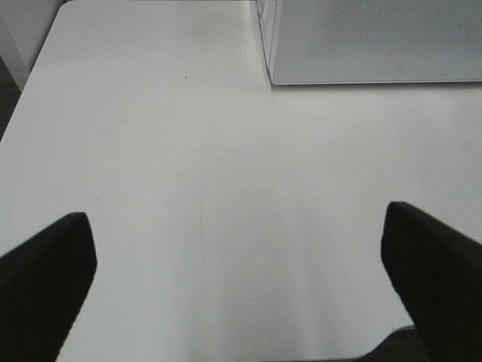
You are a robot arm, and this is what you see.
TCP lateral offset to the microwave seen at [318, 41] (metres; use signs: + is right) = 0.11
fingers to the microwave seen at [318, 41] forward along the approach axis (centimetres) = 40
